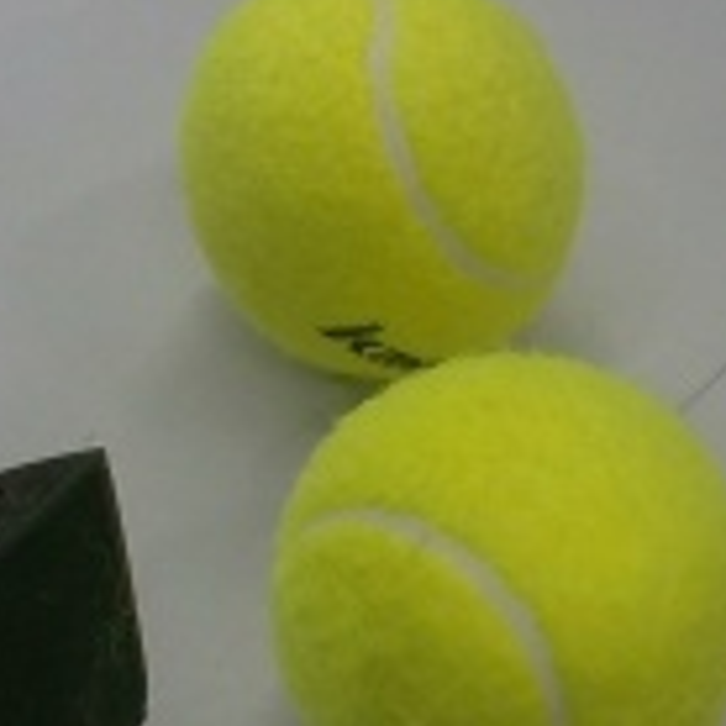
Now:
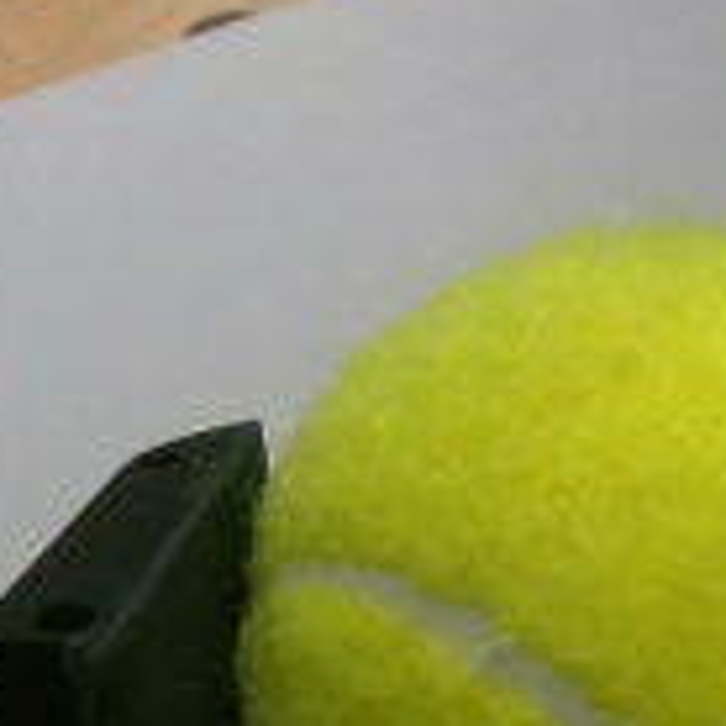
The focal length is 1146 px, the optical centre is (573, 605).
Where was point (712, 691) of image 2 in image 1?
moved
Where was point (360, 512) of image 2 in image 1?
moved
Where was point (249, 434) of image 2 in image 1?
on the gripper
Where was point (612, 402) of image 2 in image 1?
moved
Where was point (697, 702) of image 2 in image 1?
moved
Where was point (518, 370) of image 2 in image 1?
moved
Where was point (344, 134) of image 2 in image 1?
out of view
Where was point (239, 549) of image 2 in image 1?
on the gripper
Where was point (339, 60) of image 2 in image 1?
out of view
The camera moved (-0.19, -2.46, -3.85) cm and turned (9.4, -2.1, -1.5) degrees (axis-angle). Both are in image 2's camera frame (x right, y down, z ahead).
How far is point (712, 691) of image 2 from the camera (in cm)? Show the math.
Same point in image 1: it moved, so can't triangulate
Depth ≈ 7.5 cm
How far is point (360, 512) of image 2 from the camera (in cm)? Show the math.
Same point in image 1: it moved, so can't triangulate
Depth ≈ 8.4 cm
